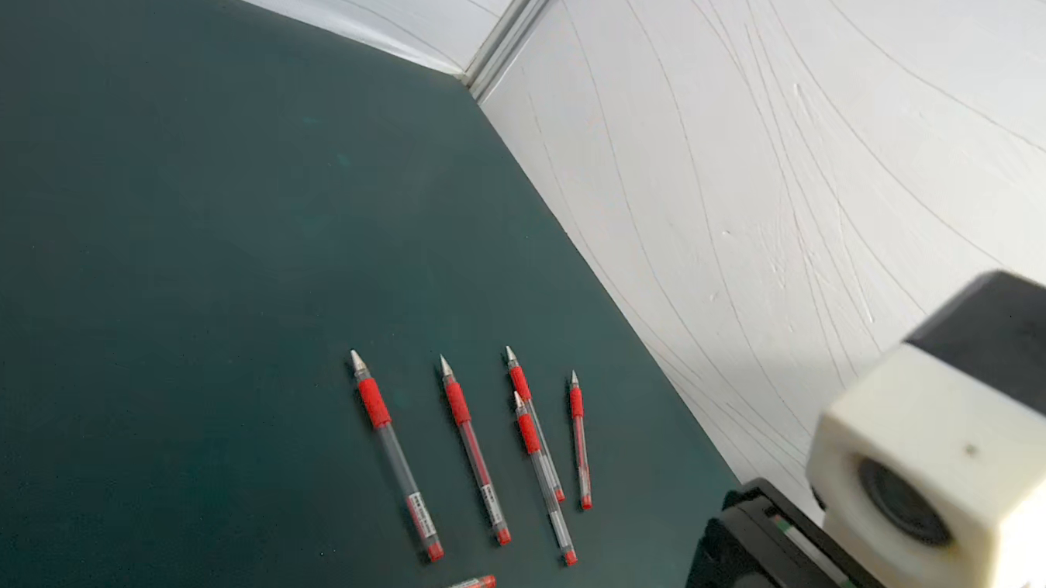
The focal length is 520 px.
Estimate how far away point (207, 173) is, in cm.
33.3
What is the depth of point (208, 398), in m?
0.26
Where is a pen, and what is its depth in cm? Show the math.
Pixel: (371, 397)
Endpoints: (352, 351), (438, 559)
Size in the image = √((438 - 352)² + (559 - 351)²) = 225 px
Actual size ≈ 13.3 cm
Depth = focal length · actual size / size in the image = 520 · 13.3 / 225 = 30.7 cm
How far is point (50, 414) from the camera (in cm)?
21.3
